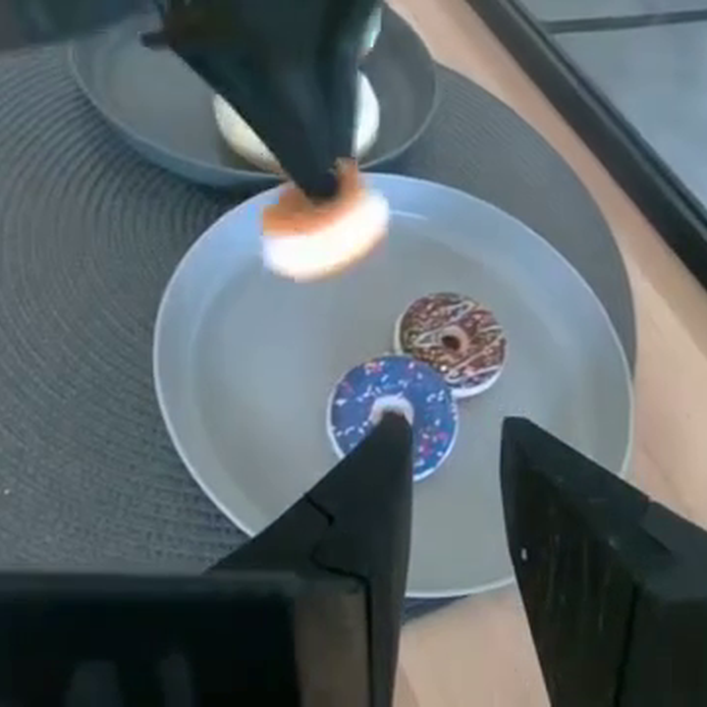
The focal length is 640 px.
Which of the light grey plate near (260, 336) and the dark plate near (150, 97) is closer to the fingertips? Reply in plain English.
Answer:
Out of the dark plate near (150, 97) and the light grey plate near (260, 336), the TCP is closer to the light grey plate.
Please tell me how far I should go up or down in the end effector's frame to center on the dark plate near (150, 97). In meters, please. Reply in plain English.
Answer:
The gripper's vertical error to the dark plate near (150, 97), expressed in its own frame, is 0.063 m up.
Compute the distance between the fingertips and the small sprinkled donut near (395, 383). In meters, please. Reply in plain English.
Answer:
The separation between the fingertips and the small sprinkled donut near (395, 383) measures 0.135 m.
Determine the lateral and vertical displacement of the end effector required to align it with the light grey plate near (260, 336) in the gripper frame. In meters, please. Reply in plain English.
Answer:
In gripper coordinates, pointing the fingers straight at the light grey plate near (260, 336) calls for a shift of 0.064 m to the left and 0.032 m down.
